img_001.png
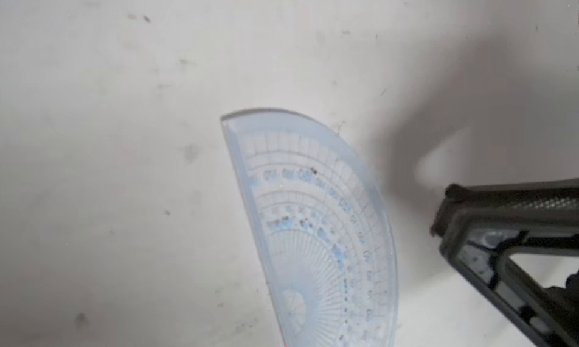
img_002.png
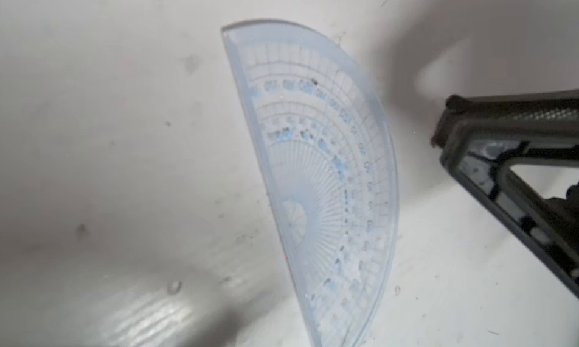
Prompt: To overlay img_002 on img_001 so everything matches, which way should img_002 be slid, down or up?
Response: Down.

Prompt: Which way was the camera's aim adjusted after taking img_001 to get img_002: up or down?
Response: Down.

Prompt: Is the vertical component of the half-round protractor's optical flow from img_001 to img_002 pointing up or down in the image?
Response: Up.

